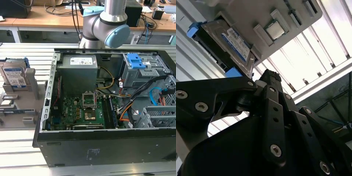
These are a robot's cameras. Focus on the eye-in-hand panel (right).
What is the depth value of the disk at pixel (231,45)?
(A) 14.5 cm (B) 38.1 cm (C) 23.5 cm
C

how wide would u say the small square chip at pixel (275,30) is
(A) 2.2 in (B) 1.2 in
B

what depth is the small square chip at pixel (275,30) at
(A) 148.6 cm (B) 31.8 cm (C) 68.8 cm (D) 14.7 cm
B

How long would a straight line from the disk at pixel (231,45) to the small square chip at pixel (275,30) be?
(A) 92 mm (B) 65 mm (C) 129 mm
C

